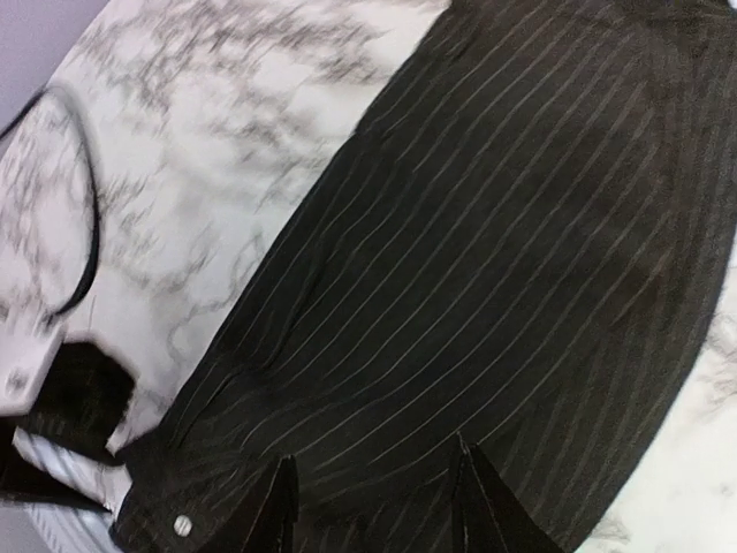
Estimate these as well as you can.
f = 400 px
Suppose a robot must pull the white button at (182, 524), not push it, so it lines up with the image centre. Which side of the white button at (182, 524) should the gripper hold, right or left? Format: JSON
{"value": "right"}
With sorted(objs, key=lambda o: o.x), would the cloth at (498, 271) appear before or after a detection at the image's centre column? Format: JSON
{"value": "after"}
If a curtain were drawn across the photo starting from the left edge, would the cloth at (498, 271) be hidden before the centre is? Format: JSON
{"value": "no"}
Suppose the picture is rotated 360 degrees. Which side of the gripper would the white button at (182, 524) then be on, right or left? Format: JSON
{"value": "left"}
